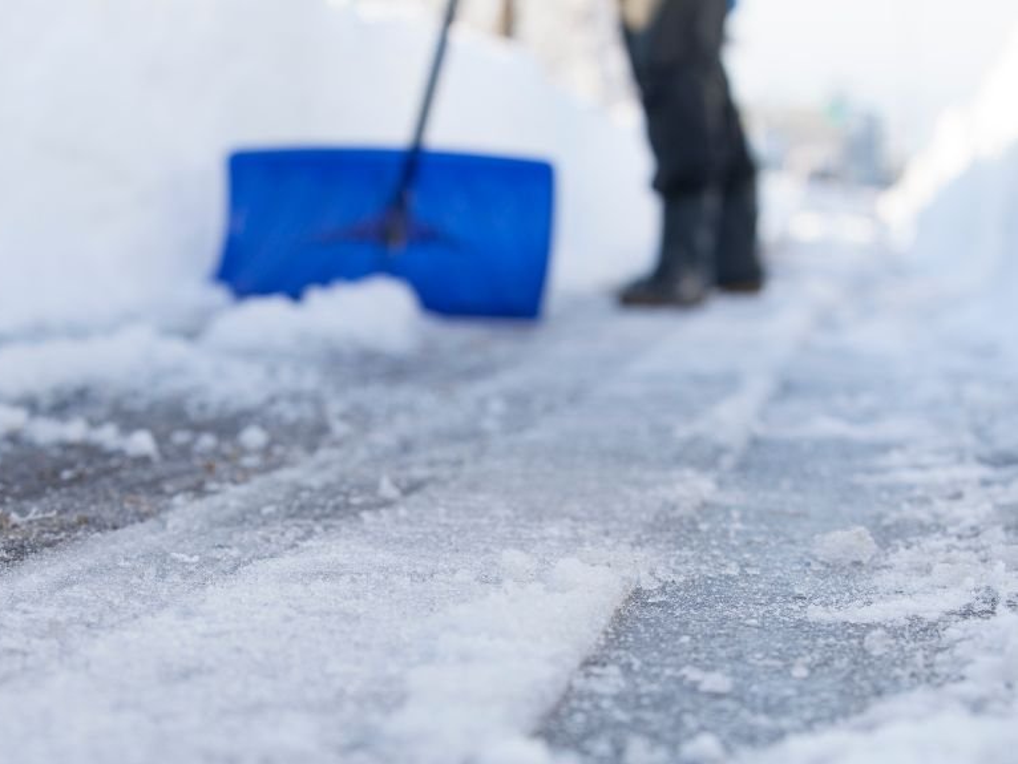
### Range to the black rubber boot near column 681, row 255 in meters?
3.98 m

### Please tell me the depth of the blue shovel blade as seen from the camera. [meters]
3.57 m

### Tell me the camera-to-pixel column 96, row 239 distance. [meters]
3.59 m

